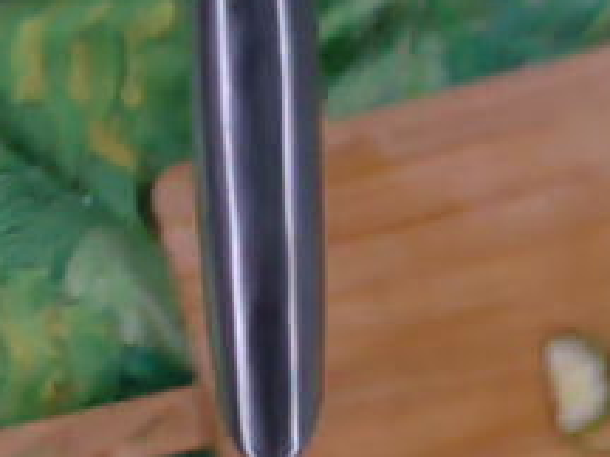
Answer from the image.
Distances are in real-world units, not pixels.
Input: Quick check: how far is the spot at pixel 498,117 from the spot at pixel 345,421?
Output: 4.6 inches
Input: depth from camera for the spot at pixel 337,125
Output: 17.3 inches
Input: Measure the spot at pixel 57,294 to the spot at pixel 382,165, straight line.
Output: 4.8 inches
